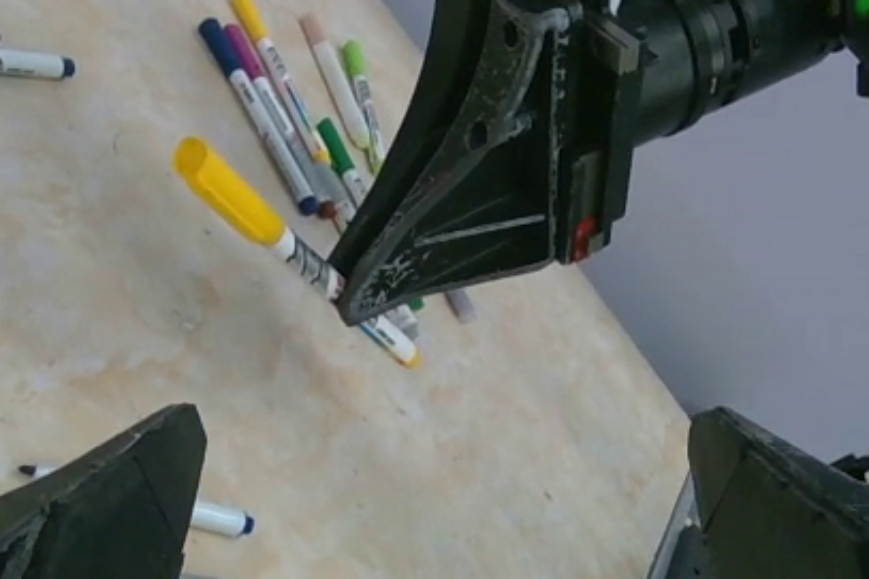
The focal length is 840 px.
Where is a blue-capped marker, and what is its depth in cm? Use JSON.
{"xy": [210, 28], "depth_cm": 49.7}
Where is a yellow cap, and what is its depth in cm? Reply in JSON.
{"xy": [206, 169], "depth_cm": 22.5}
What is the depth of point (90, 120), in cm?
38.8
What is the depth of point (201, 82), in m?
0.47
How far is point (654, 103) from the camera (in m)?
0.28
